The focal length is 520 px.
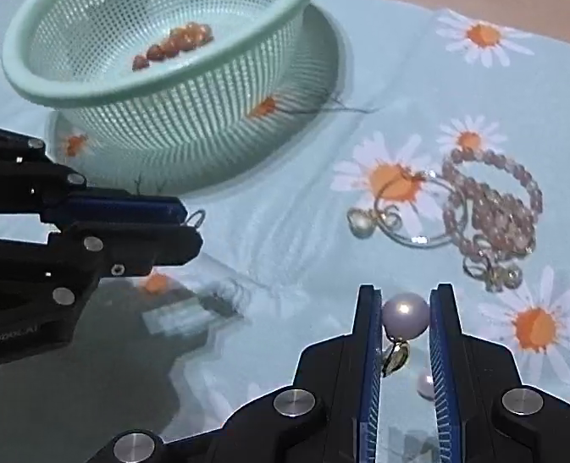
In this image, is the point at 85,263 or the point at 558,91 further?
the point at 558,91

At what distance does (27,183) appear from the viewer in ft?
0.602

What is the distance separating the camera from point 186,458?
2.87 inches

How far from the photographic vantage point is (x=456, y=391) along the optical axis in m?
0.079

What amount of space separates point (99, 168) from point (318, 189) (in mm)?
143

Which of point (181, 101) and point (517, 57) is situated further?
point (517, 57)

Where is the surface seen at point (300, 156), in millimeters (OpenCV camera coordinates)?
(8, -41, 283)

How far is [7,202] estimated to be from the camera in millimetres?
183

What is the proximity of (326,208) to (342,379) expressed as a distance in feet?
0.590

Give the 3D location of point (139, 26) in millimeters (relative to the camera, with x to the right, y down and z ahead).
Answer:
(-122, -157, 382)

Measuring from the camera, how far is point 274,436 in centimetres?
7.2

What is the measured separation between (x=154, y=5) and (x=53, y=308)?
0.311 metres

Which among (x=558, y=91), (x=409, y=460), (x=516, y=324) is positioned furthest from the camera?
(x=558, y=91)

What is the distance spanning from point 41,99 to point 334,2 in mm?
226

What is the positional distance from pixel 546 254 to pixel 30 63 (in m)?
0.311

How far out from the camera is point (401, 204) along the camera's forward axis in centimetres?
25.2

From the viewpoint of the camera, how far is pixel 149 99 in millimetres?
236

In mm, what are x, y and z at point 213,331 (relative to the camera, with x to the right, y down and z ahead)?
(-34, 46, 236)

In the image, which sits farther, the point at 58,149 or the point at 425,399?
the point at 58,149

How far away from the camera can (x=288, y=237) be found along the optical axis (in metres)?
0.257

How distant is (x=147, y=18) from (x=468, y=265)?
310mm

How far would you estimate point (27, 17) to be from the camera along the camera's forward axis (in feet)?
0.975

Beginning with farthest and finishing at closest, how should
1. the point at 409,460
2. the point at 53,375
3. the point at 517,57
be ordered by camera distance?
1. the point at 517,57
2. the point at 53,375
3. the point at 409,460
